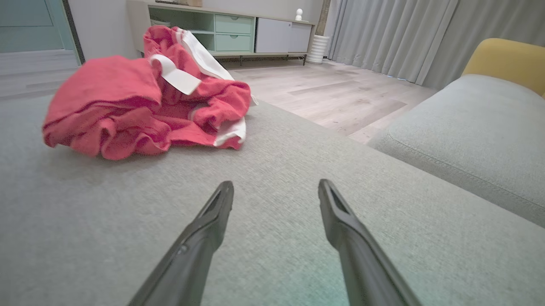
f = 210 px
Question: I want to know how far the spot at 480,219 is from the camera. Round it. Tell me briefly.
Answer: About 0.2 m.

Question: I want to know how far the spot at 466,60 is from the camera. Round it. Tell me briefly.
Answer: About 2.4 m.

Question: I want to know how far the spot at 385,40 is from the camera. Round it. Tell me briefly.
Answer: About 2.9 m.

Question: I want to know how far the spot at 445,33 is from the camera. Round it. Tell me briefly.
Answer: About 2.5 m.

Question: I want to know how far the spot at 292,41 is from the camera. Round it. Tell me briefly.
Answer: About 2.5 m.

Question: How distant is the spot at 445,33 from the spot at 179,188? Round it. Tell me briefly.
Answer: About 3.6 m, straight-line.

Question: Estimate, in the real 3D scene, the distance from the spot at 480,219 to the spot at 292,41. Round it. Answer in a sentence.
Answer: I'd say 2.8 m.

